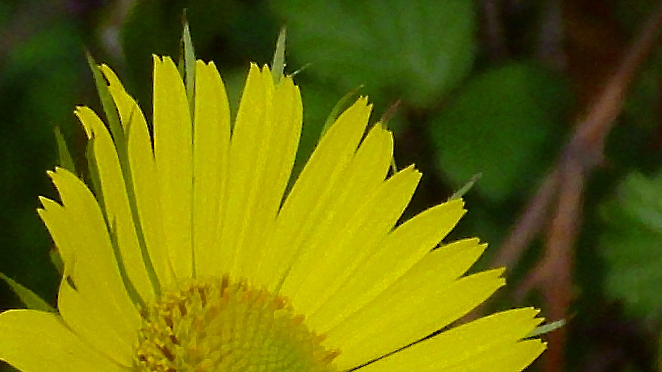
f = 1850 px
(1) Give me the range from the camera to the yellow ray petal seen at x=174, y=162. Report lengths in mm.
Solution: 134 millimeters, roughly.
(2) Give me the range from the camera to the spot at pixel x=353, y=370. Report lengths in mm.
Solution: 150 millimeters, roughly.
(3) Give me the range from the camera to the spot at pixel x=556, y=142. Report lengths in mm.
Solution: 174 millimeters, roughly.
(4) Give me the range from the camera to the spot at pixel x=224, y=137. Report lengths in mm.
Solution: 136 millimeters, roughly.
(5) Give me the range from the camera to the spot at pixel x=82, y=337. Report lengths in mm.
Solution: 125 millimeters, roughly.
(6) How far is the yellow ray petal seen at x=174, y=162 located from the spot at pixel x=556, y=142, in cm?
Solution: About 5.3 centimeters apart.
